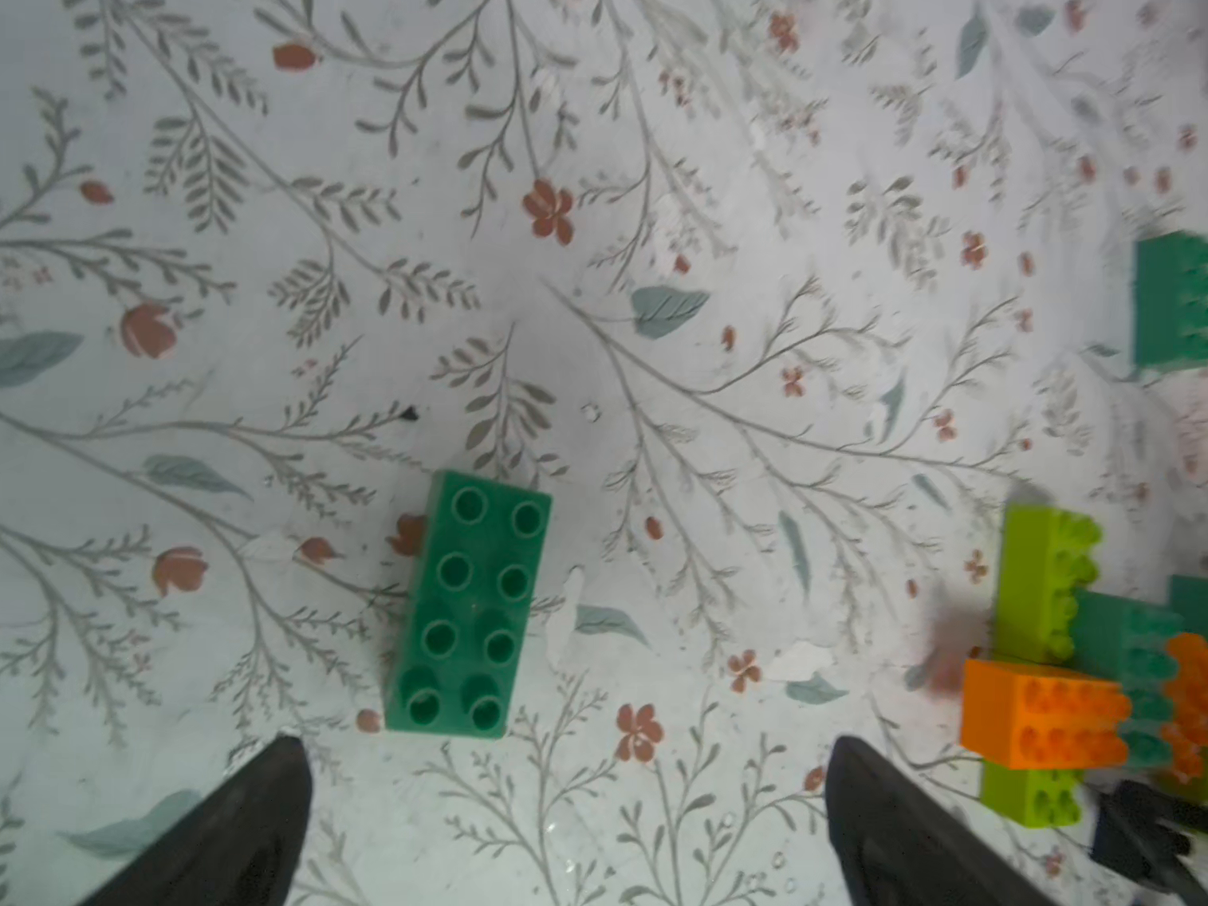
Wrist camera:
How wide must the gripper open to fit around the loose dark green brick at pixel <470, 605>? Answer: Approximately 3.0 cm.
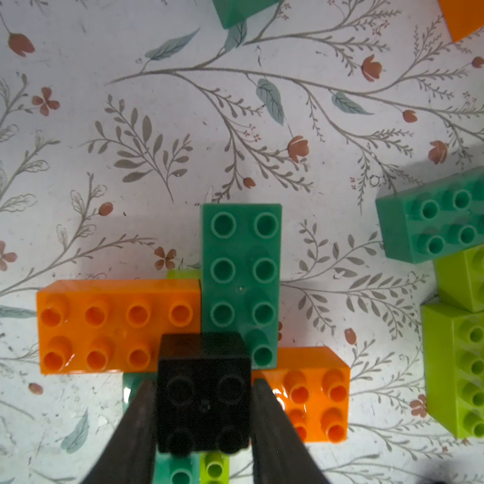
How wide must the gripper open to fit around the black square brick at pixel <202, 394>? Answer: Approximately 3.0 cm.
